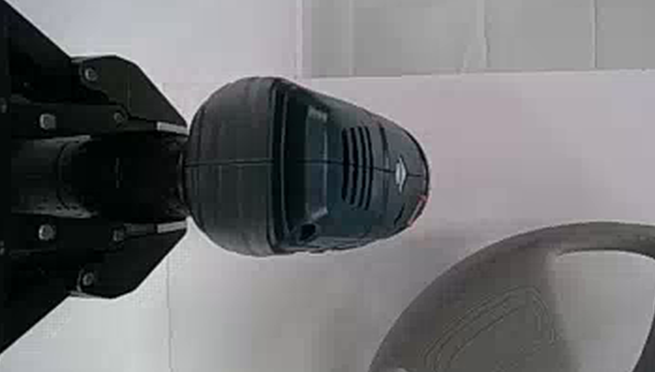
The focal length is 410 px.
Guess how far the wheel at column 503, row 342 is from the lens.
Roughly 8.1 in.
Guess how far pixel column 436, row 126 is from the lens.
Roughly 11.7 in.
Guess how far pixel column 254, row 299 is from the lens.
Roughly 12.5 in.
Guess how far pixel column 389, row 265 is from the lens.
Roughly 12.0 in.
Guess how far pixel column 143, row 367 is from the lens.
Roughly 12.5 in.
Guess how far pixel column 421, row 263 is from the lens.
Roughly 11.9 in.
